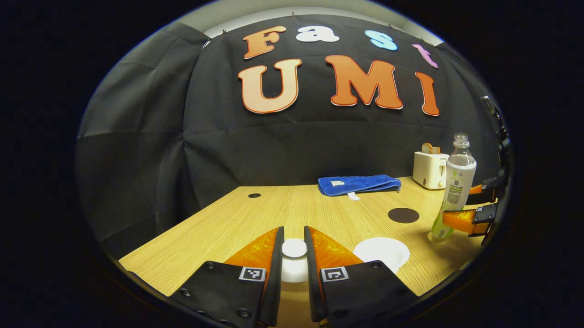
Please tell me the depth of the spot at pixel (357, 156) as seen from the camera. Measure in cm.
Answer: 61.6
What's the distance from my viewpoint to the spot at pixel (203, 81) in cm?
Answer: 53.4
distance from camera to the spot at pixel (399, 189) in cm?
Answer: 48.5
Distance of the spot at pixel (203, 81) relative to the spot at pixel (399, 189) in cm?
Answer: 111.0
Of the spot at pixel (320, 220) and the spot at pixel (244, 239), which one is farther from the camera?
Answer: spot at pixel (320, 220)
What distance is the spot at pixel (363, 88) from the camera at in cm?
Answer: 50.6
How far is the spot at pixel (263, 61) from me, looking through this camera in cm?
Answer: 52.9
